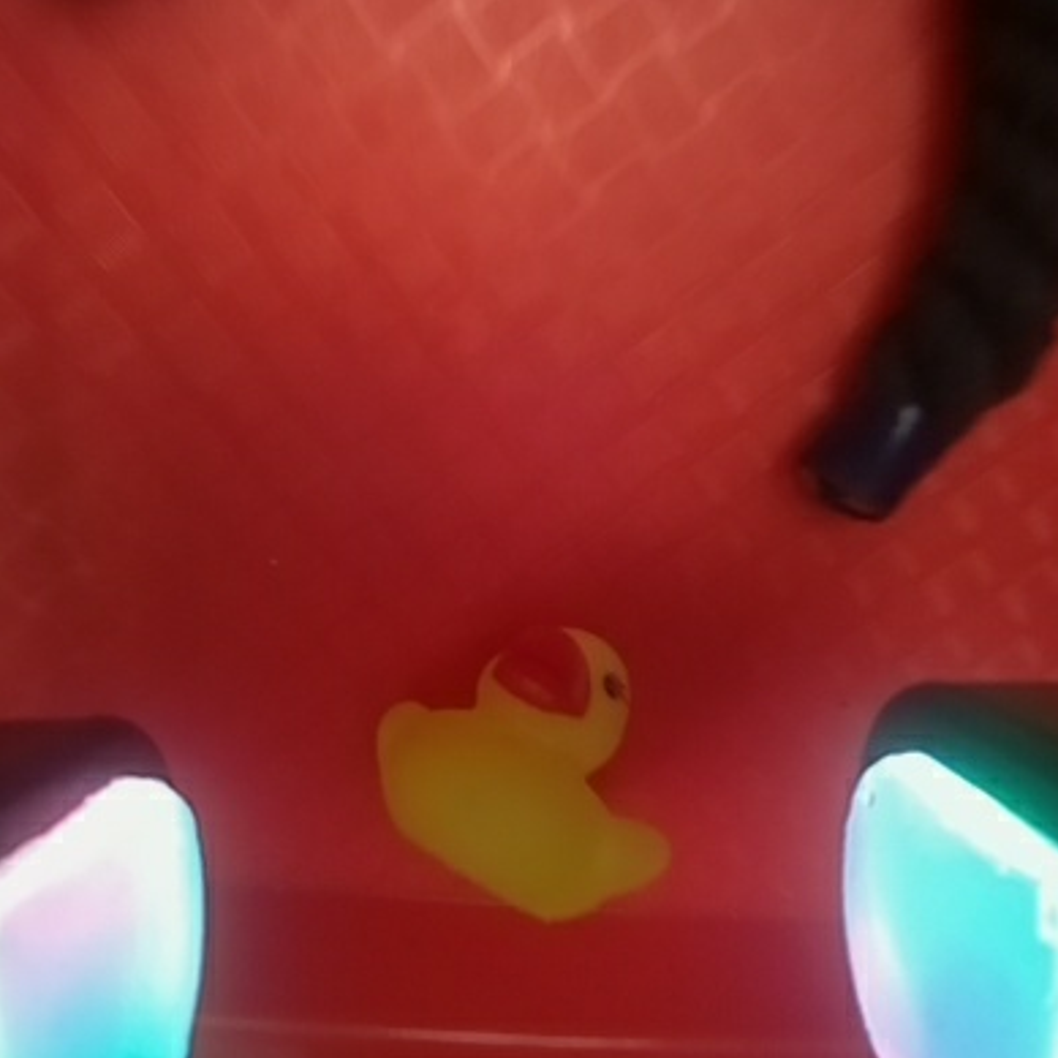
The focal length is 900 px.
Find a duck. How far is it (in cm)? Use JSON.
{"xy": [518, 779], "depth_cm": 9.1}
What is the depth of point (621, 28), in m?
0.10
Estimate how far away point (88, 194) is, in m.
0.10
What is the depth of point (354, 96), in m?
0.10
